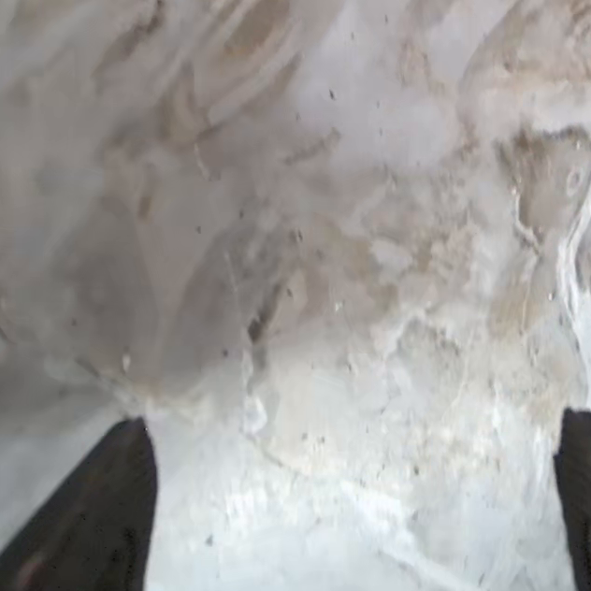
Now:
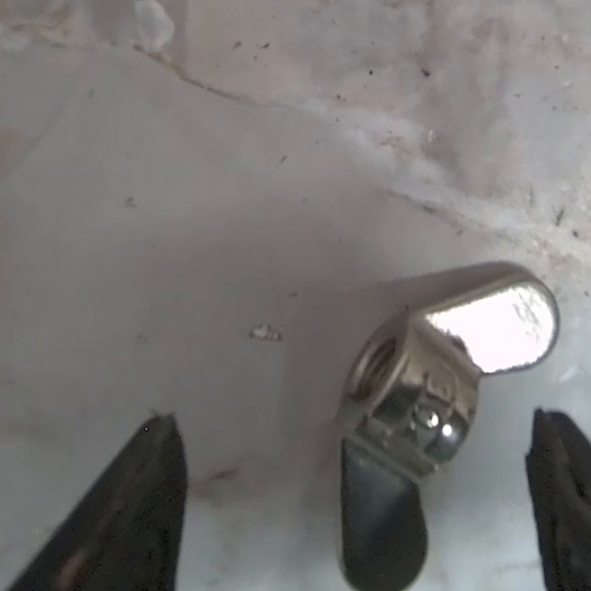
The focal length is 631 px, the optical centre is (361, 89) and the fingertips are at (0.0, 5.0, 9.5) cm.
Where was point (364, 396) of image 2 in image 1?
out of view
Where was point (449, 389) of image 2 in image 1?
out of view
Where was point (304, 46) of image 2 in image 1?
[346, 443]
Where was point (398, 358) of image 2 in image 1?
out of view
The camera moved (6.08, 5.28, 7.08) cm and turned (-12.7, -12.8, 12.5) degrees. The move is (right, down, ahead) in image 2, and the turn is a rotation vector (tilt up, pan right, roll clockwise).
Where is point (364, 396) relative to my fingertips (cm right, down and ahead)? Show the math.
Match in image 1: out of view, so can't triangulate
Depth ≈ 10.6 cm
Right of the camera ≈ 0.0 cm
Down from the camera ≈ 4.8 cm
Offset = (right, down, depth) - fingertips = (0.0, 4.8, 10.6) - (0.0, 5.0, 9.5) = (0.0, -0.2, 1.1) cm
Between the fingers? maybe
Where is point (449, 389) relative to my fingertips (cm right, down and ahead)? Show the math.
Match in image 1: out of view, so can't triangulate
Depth ≈ 10.3 cm
Right of the camera ≈ 1.4 cm
Down from the camera ≈ 4.6 cm
Offset = (right, down, depth) - fingertips = (1.4, 4.6, 10.3) - (0.0, 5.0, 9.5) = (1.4, -0.4, 0.8) cm
Between the fingers? maybe
